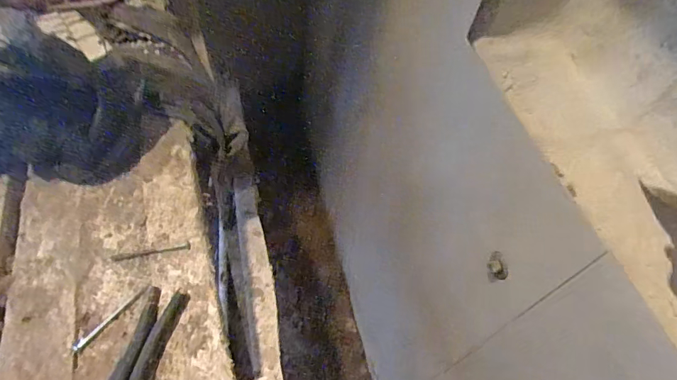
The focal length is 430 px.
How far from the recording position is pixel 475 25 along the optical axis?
571 millimetres

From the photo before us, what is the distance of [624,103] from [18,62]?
679 millimetres

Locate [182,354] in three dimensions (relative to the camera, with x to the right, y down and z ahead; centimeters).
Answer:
(-13.4, 14.2, 36.8)

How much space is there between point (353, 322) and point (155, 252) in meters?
1.076

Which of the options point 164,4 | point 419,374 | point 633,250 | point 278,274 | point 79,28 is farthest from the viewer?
point 278,274

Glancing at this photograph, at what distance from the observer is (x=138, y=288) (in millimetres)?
404

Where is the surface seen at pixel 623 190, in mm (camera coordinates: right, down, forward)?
(305, 0, 458)

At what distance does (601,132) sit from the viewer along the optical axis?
50.3cm

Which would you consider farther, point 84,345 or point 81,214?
point 81,214

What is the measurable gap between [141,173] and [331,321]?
1.016m

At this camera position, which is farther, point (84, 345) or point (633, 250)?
point (633, 250)

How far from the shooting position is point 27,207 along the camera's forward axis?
1.491 feet

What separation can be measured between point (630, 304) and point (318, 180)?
1153 millimetres

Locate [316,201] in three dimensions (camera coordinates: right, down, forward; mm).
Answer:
(-75, 41, 1479)

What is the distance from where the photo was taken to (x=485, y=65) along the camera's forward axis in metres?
0.565

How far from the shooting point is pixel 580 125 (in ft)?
1.675

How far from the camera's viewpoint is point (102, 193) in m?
0.470

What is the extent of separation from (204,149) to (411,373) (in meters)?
0.775

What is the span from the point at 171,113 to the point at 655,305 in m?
0.544

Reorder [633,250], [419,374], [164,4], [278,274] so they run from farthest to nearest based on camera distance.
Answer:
[278,274] → [419,374] → [164,4] → [633,250]

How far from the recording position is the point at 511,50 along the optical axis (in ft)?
1.902

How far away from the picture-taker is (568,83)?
0.541m

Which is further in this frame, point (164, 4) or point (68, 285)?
point (164, 4)
